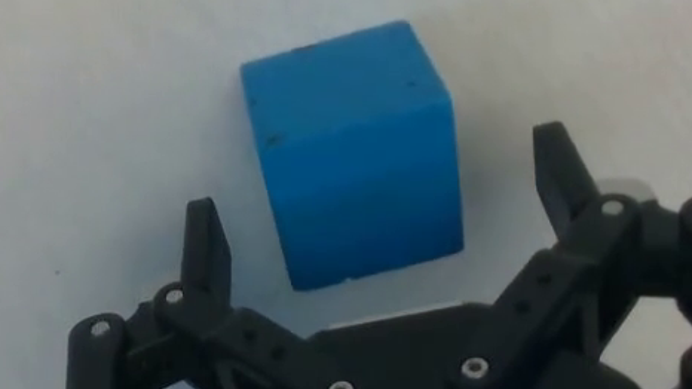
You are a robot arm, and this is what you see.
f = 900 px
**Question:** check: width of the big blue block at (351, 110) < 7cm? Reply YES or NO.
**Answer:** YES.

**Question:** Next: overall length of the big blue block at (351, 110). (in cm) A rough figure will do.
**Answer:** 6cm.

